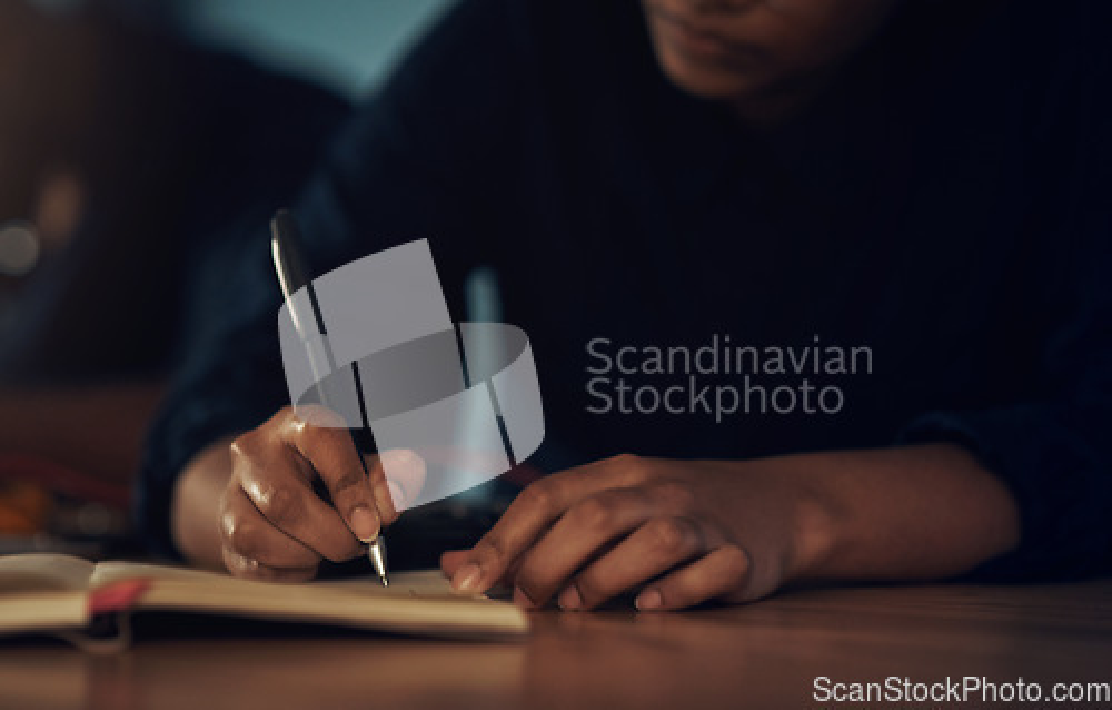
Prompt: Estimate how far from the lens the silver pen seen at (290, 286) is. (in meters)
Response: 0.59 meters

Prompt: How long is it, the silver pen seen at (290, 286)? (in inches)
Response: 5 inches

